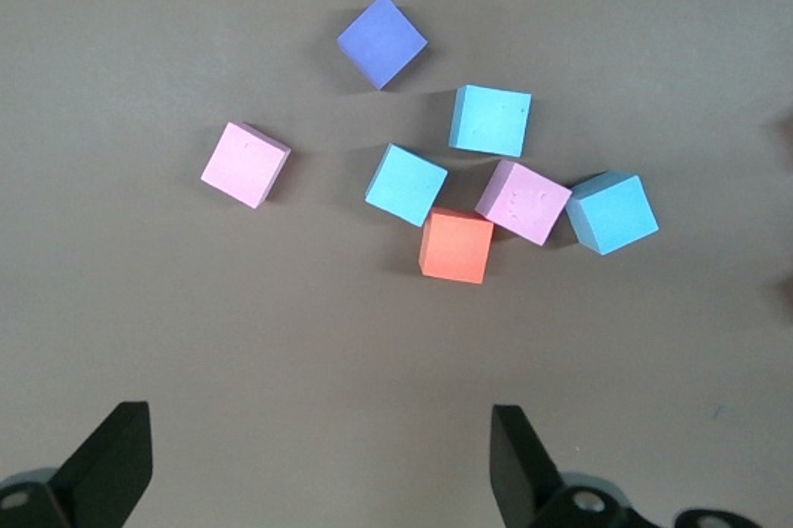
(1) To carry the pink block at (248,160) over to the orange cube at (456,239), should the arm head toward the right side of the frame?
Solution: yes
(2) To switch this shot from landscape to portrait, suppose you rotate it a quarter turn to the right, clockwise. Would the light blue block at (406,184) then sit below or above the pink block at (248,160)?
Solution: below
(3) Would a leftward sideways sweep of the gripper, in the camera's view, be the direction that could clip the orange cube at (456,239)?
Solution: no
